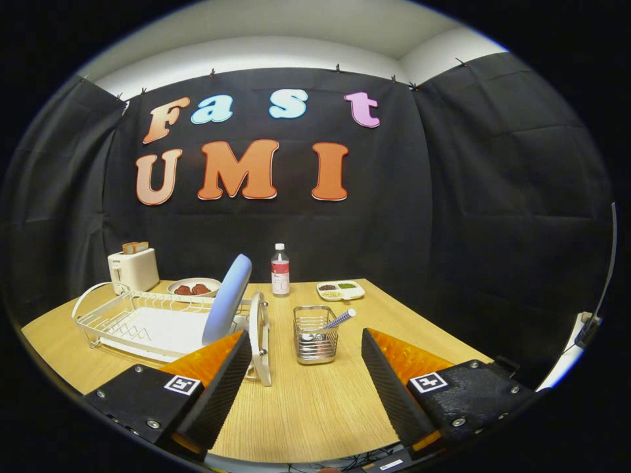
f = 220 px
Operator: Are the camera and the spoon at (336,321) separated by more than 220 millimeters? True or false?
Robot: true
Operator: From this vantage point, how far off is the basket at (314,334)?
Robot: 317 millimeters
Operator: Would you say the spot at pixel (396,171) is behind the table at (305,401), depth-wise, from the camera's view? True or false?
Robot: true
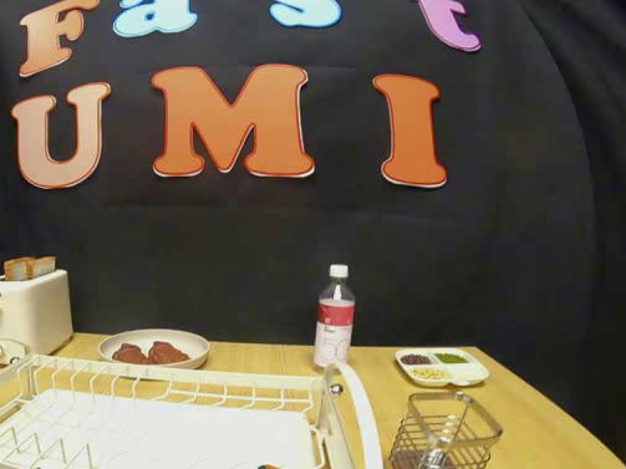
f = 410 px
Operator: Are the camera and the white dish rack at (138,436) separated by more than 200 millimeters? True or false?
Robot: true
Operator: From this vantage point, how far off is the spot at pixel (411,449)?
Robot: 322 millimeters
